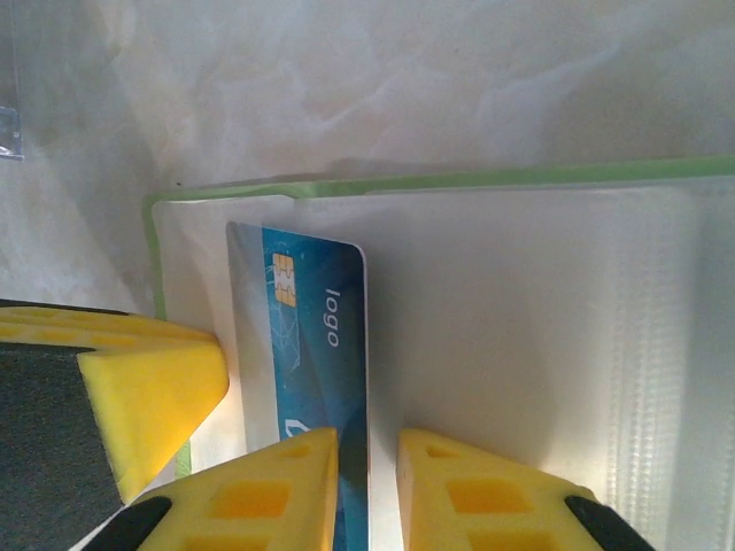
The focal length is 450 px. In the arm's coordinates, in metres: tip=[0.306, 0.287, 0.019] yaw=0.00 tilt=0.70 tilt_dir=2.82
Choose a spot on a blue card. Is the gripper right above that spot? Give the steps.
Blue card: pixel (329, 367)
Spot straight below the gripper: (390, 436)
Error right in the image ≈ -0.016 m
Error up in the image ≈ 0.013 m
Image right, in the arm's axes = (cos(yaw), sin(yaw)) = (cos(0.00), sin(0.00)) = (1.000, 0.000)
Image up, in the arm's axes = (-sin(yaw), cos(yaw)) = (0.000, 1.000)
Move = error right * image right + error up * image up = -0.016 * (1.000, 0.000) + 0.013 * (0.000, 1.000) = (-0.016, 0.013) m
Goal = tip + move = (0.306, 0.287) + (-0.016, 0.013) = (0.290, 0.300) m
Distance to move = sqrt((-0.016)^2 + 0.013^2) = 0.021 m
Lined up (within 0.02 m)? 0.021 >= 0.02, so no
